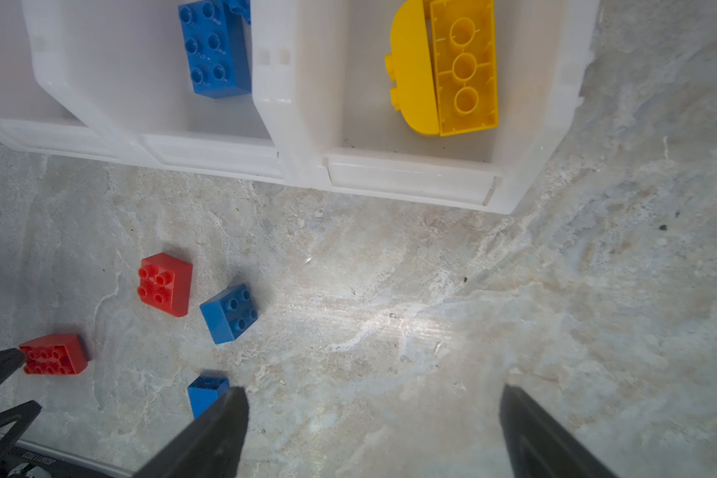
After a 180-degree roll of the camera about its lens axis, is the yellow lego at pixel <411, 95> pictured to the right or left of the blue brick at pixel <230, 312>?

left

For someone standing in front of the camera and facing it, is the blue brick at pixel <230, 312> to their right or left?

right

